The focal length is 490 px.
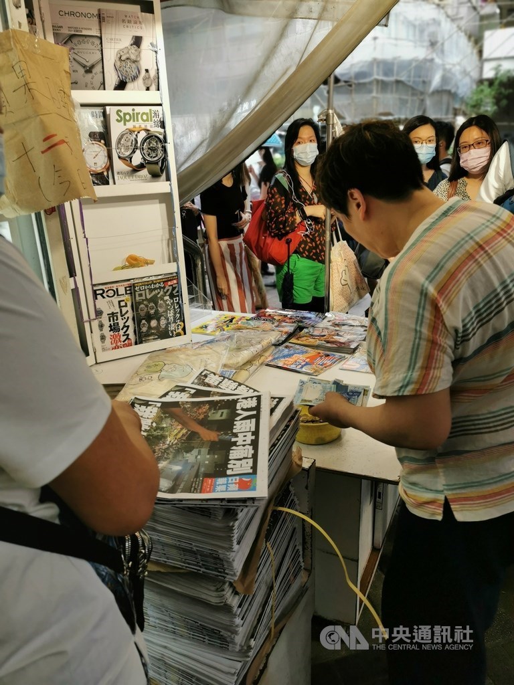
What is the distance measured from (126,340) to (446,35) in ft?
55.6

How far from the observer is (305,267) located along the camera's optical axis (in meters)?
2.57

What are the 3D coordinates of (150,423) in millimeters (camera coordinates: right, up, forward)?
(-225, -170, 1023)

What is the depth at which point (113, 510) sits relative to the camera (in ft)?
1.87

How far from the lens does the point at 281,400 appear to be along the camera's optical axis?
3.64ft

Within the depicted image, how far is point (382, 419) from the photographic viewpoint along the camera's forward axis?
0.92 m

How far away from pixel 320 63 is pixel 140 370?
4.18ft

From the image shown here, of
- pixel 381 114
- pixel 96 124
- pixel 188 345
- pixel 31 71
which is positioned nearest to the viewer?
pixel 31 71

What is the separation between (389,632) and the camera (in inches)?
43.3

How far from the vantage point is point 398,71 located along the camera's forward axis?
575 inches

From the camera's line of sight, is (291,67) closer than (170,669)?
No

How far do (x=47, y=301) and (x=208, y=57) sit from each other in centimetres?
171

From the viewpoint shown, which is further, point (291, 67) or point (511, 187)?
point (511, 187)

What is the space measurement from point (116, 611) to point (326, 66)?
5.97ft

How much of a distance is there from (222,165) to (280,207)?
63cm

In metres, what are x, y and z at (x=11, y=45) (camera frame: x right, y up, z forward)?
(-0.63, 0.76, 1.25)

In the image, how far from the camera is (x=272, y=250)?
259cm

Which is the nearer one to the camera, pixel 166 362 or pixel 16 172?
pixel 16 172

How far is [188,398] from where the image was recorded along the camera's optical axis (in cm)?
109

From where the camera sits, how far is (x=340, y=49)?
5.63ft

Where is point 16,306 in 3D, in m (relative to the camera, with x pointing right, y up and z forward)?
(-0.23, 0.03, 0.47)

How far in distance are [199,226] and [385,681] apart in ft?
9.44

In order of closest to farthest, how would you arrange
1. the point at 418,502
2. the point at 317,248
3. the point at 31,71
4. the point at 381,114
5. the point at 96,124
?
the point at 418,502, the point at 31,71, the point at 96,124, the point at 317,248, the point at 381,114
